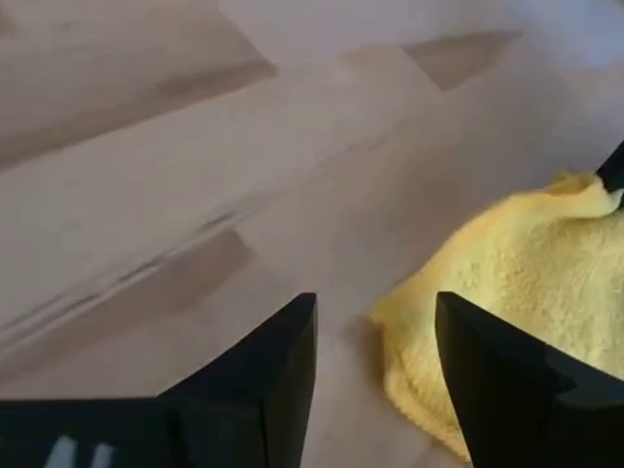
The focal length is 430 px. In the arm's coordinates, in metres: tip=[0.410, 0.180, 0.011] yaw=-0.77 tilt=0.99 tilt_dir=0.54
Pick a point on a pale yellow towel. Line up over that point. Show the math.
Pale yellow towel: at (570, 281)
Going straight down, the gripper lands at: (347, 336)
Offset right in the image ~ 0.085 m
Offset up in the image ~ 0.029 m
Image right, in the arm's axes = (cos(yaw), sin(yaw)) = (cos(-0.77), sin(-0.77)) = (0.718, -0.696)
Image up, in the arm's axes = (-sin(yaw), cos(yaw)) = (0.696, 0.718)
Move = offset right * image right + offset up * image up = 0.085 * (0.718, -0.696) + 0.029 * (0.696, 0.718) = (0.081, -0.038) m
New position = tip + move = (0.410, 0.180) + (0.081, -0.038) = (0.491, 0.142) m
Distance to move = sqrt(0.081**2 + (-0.038)**2) = 0.089 m
Lined up before moving (within 0.02 m)? 0.089 >= 0.02, so no
